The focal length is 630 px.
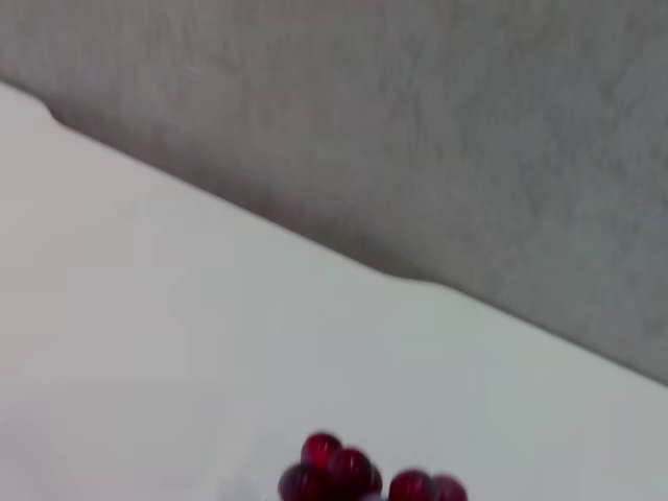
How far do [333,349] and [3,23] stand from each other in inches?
17.56

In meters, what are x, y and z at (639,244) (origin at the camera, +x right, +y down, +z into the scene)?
(0.205, -0.005, 0.438)

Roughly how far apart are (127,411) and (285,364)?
9.2cm

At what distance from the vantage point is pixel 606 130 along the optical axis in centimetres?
41.5

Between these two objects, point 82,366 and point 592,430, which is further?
point 592,430

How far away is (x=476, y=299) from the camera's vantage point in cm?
50.2

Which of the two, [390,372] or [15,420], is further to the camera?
[390,372]

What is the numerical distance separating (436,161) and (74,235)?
25.6 centimetres

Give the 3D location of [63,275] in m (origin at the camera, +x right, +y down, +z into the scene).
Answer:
(-0.164, 0.014, 0.376)

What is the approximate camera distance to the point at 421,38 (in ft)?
1.434

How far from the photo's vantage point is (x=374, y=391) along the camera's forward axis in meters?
0.367

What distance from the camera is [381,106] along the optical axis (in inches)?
18.46

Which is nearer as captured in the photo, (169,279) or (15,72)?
(169,279)

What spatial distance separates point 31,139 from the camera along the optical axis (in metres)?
0.496

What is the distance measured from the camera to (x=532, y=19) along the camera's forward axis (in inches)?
15.95

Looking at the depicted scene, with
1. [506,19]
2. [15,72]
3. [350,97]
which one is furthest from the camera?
[15,72]

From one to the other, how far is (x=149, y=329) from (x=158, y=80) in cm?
26.4

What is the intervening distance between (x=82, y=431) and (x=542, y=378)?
0.928 ft

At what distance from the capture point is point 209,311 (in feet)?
1.264

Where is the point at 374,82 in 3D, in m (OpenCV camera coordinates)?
(0.024, -0.124, 0.463)

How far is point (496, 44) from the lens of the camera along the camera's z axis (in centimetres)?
41.9

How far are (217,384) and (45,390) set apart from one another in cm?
8.3

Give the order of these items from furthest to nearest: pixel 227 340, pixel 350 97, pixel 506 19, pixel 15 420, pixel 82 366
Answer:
pixel 350 97
pixel 506 19
pixel 227 340
pixel 82 366
pixel 15 420
